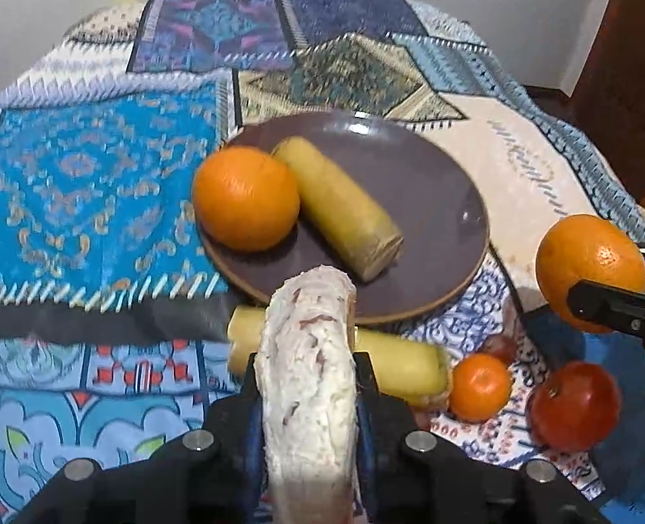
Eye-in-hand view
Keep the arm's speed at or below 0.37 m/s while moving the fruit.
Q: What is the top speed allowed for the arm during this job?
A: The arm may move at no more than 0.37 m/s.
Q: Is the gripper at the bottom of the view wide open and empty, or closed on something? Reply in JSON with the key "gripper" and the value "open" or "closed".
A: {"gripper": "closed"}
Q: Could you estimate how far the pink-white pomelo wedge @ 311,429 is from the camera (millimeters)? Answer in JSON.
A: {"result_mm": 83}
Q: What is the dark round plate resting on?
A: a patchwork cloth
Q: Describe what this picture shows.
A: A black gripper at the bottom is at a whitish wedge-shaped piece, with a dark plate and various fruits on a colourful patchwork cloth, and part of another black tool at the right edge.
Q: Could you check if the blue patchwork cloth @ 72,184 is closer to the camera than 200mm? Answer in JSON.
A: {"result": false}
Q: Would you say the spot @ 499,347 sits under 300mm away from the camera? Answer in JSON.
A: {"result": true}
Q: Depth difference? the spot at 636,112 vs. the small tangerine @ 480,387. [millimeters] Answer in JSON.
A: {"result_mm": 1219}
